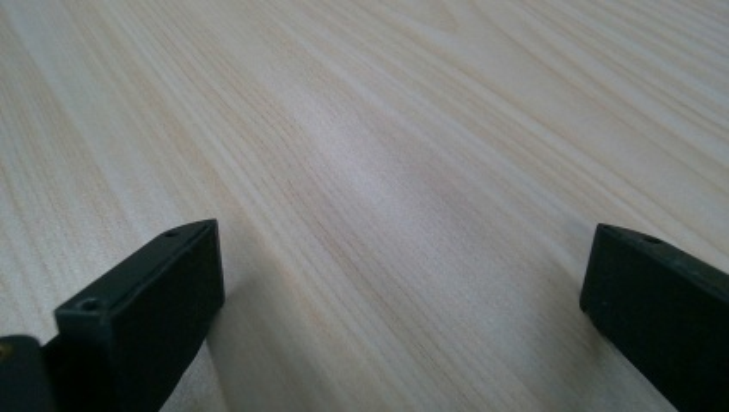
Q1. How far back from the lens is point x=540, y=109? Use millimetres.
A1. 126 millimetres, roughly.

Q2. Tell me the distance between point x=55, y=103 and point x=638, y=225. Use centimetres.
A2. About 19.2 centimetres, straight-line.

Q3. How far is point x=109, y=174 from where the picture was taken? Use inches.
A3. Somewhere near 4.5 inches.

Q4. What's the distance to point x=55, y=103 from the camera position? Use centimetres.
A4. It's about 12.9 centimetres away.

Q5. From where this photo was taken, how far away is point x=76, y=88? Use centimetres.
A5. The camera is 13.2 centimetres from point x=76, y=88.

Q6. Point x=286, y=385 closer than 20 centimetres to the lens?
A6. Yes.

